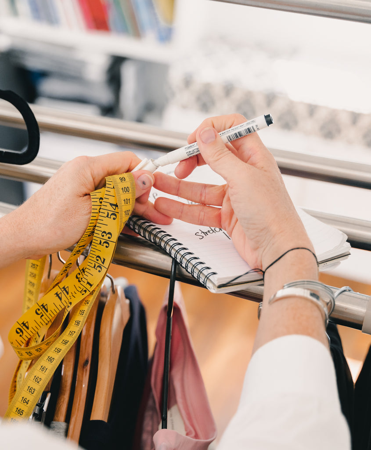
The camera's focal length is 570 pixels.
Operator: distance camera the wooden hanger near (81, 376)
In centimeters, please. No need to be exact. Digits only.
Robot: 61
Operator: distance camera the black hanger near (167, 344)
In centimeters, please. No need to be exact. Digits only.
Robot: 59
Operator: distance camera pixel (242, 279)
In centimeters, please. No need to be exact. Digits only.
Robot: 57
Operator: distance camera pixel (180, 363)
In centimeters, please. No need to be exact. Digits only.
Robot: 68
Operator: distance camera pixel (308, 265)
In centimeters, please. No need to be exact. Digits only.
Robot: 55
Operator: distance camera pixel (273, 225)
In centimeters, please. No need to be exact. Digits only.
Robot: 58
